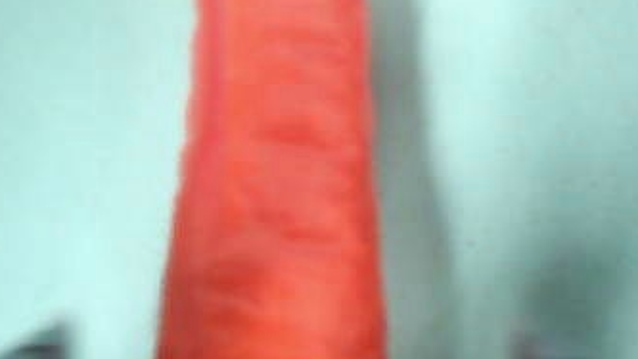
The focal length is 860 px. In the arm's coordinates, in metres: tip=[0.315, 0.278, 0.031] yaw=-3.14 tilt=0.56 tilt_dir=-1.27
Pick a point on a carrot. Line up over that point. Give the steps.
Carrot: pixel (280, 254)
Where the gripper would land: (294, 341)
Offset right in the picture ≈ 0.001 m
Offset up in the picture ≈ 0.012 m
Picture right, in the arm's axes = (cos(yaw), sin(yaw)) = (cos(-3.14), sin(-3.14)) = (-1.000, -0.002)
Picture up, in the arm's axes = (-sin(yaw), cos(yaw)) = (0.002, -1.000)
Move = offset right × picture right + offset up × picture up = 0.001 × (-1.000, -0.002) + 0.012 × (0.002, -1.000) = (-0.001, -0.012) m
Target = tip + move = (0.315, 0.278) + (-0.001, -0.012) = (0.314, 0.266) m
Distance to move = √((-0.001)² + (-0.012)²) = 0.012 m
Lined up before moving (within 0.02 m)? 0.012 < 0.02, so yes
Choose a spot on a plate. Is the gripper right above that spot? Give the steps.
Plate: pixel (627, 4)
Where the gripper would land: (294, 341)
Offset right in the picture ≈ 0.054 m
Offset up in the picture ≈ 0.056 m
Picture right, in the arm's axes = (cos(yaw), sin(yaw)) = (cos(-3.14), sin(-3.14)) = (-1.000, -0.002)
Picture up, in the arm's axes = (-sin(yaw), cos(yaw)) = (0.002, -1.000)
Move = offset right × picture right + offset up × picture up = 0.054 × (-1.000, -0.002) + 0.056 × (0.002, -1.000) = (-0.054, -0.056) m
Target = tip + move = (0.315, 0.278) + (-0.054, -0.056) = (0.261, 0.222) m
Distance to move = √((-0.054)² + (-0.056)²) = 0.078 m
Lined up (within 0.02 m)? 0.078 ≥ 0.02, so no
